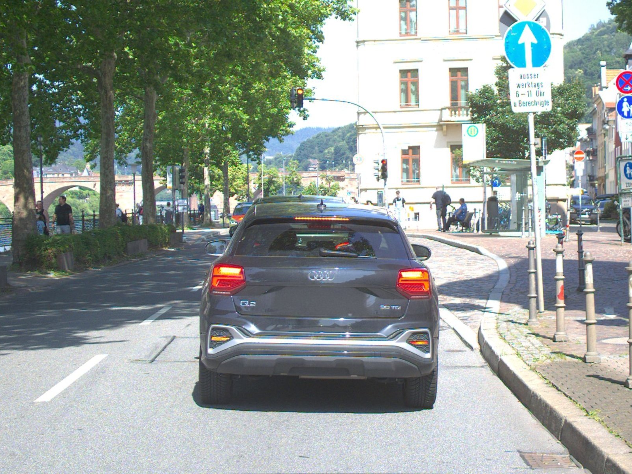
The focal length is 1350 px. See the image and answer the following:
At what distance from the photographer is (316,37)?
1905 inches

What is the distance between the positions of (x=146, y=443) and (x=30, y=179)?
24.2 m

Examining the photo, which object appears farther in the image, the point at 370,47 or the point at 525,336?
the point at 370,47

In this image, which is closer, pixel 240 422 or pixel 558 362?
pixel 240 422

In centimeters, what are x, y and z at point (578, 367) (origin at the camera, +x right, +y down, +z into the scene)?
(216, 107, 1112)

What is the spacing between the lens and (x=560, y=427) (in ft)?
30.0

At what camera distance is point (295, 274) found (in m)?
9.59

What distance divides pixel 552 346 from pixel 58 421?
16.5 ft

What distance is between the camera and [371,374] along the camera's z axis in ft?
31.2

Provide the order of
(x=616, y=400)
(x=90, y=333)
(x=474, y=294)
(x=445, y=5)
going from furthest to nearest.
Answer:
(x=445, y=5) > (x=474, y=294) > (x=90, y=333) > (x=616, y=400)

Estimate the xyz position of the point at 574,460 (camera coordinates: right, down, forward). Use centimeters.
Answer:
(160, 138, 838)

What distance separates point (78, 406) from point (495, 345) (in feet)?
16.3

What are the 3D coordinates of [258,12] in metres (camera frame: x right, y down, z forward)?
(-1.70, -6.59, 39.88)

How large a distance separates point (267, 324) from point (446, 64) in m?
64.7

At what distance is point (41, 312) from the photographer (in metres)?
19.9

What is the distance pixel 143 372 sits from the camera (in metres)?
11.9

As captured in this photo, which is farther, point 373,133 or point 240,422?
point 373,133

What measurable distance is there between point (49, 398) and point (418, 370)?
3030mm

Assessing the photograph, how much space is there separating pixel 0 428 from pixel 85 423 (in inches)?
23.6

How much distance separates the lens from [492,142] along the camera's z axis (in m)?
46.6

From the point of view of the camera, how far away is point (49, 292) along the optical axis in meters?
24.7

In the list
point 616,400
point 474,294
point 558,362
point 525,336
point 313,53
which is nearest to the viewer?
point 616,400

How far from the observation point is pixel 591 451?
8167 mm
